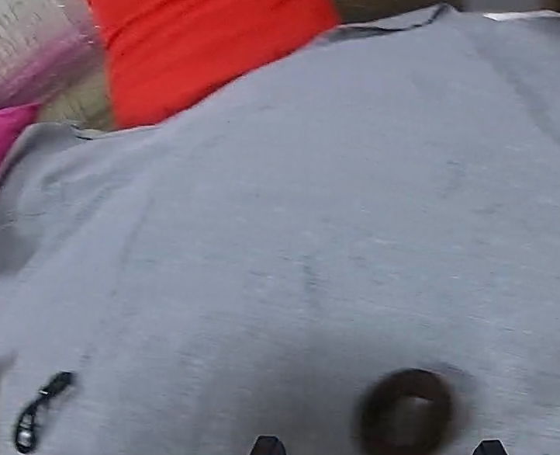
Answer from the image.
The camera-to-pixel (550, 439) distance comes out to 14.2 cm.
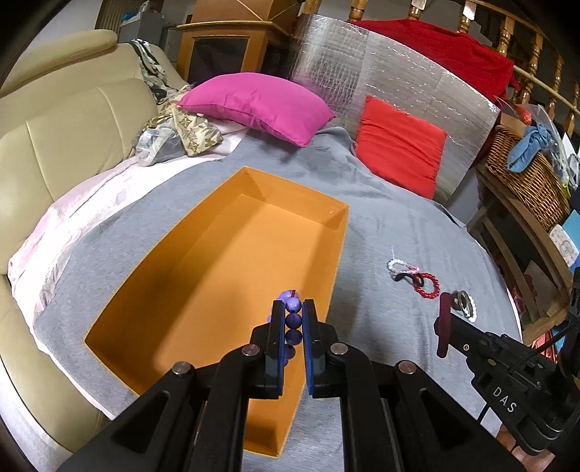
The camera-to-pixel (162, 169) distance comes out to 44.3 cm.
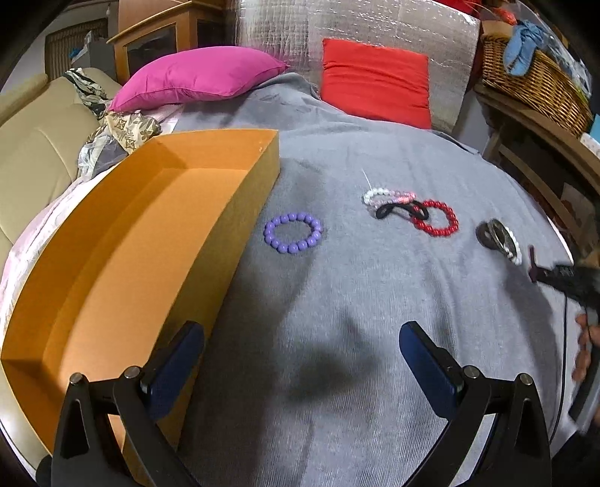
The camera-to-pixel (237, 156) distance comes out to 27.3 cm.
